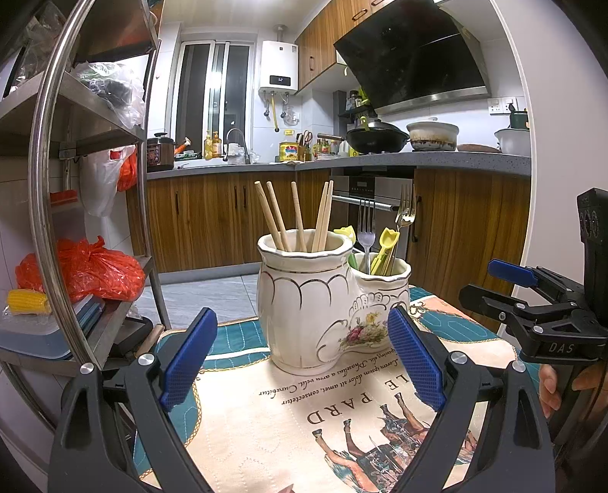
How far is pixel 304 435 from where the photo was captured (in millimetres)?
144

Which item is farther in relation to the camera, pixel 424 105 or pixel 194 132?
pixel 194 132

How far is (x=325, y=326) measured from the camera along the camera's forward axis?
0.19 m

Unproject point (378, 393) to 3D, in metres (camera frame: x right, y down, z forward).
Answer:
(0.072, 0.141, 0.187)

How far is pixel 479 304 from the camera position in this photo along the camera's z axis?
12.6 centimetres

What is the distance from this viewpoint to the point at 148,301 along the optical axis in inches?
48.83

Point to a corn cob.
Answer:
[27,301]

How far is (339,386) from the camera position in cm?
20.0

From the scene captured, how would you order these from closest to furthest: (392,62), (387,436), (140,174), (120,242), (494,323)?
(387,436), (494,323), (140,174), (392,62), (120,242)

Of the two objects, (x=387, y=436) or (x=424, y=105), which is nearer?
(x=387, y=436)

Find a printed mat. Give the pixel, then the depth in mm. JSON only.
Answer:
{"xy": [287, 418], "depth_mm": 162}

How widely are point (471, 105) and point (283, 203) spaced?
4.547ft

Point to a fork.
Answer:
(365, 226)

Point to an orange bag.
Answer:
[85, 269]

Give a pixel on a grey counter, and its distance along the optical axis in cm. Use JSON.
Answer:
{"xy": [418, 160], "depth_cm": 62.6}

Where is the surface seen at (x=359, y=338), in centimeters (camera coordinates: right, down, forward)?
(5.8, 9.6, 22.9)

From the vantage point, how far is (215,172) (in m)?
1.41

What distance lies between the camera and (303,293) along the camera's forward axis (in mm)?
183

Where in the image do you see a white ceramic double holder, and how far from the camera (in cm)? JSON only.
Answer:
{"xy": [314, 303], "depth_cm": 18.4}

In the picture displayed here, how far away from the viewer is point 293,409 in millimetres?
172

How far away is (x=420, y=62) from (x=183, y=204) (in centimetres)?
167.0

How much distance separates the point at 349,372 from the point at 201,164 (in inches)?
80.26

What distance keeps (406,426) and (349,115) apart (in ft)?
6.75
